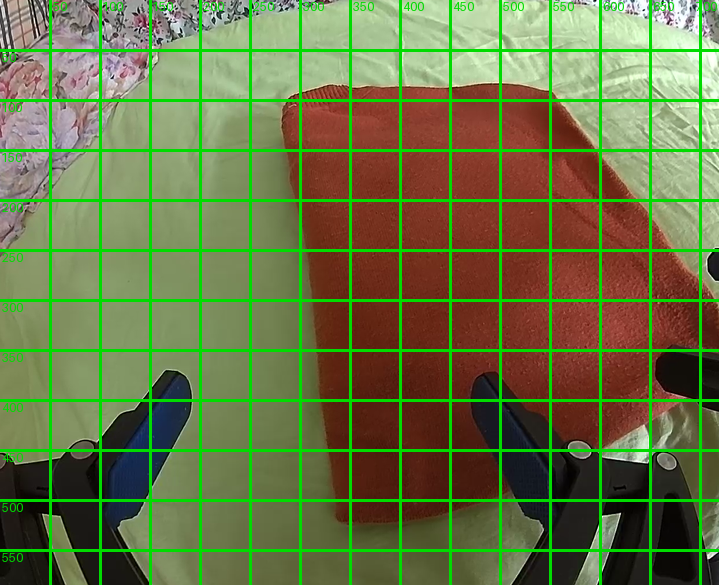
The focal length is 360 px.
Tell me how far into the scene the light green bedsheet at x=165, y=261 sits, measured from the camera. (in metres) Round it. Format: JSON {"estimate_m": 0.25}
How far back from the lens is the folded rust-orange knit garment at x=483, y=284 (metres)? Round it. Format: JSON {"estimate_m": 0.17}
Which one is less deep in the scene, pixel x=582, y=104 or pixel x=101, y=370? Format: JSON {"estimate": "pixel x=101, y=370"}
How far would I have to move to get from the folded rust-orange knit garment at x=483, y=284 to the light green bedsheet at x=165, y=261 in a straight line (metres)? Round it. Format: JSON {"estimate_m": 0.23}
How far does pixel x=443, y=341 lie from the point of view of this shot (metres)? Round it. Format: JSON {"estimate_m": 0.16}
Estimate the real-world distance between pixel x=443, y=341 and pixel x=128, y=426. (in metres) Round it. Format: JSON {"estimate_m": 0.13}
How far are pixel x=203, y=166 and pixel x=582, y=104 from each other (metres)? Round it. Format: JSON {"estimate_m": 0.42}
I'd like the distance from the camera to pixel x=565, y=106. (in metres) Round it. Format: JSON {"estimate_m": 0.31}
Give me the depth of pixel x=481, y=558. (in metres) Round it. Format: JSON {"estimate_m": 0.13}
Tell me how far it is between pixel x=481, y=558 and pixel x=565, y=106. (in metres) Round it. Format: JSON {"estimate_m": 0.42}
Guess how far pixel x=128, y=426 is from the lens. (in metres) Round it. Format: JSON {"estimate_m": 0.08}
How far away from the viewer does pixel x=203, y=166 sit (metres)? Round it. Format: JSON {"estimate_m": 0.31}
